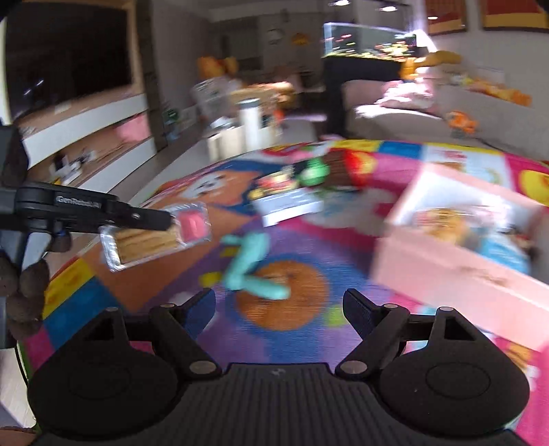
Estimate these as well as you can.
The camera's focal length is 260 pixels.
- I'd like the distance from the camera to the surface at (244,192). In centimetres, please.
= 38.6
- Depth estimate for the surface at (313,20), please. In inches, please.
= 143.0
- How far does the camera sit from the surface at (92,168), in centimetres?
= 167.7
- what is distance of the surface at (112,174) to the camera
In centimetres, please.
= 181.9
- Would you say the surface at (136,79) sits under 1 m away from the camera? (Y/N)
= N.
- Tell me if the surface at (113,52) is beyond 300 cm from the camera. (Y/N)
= N.
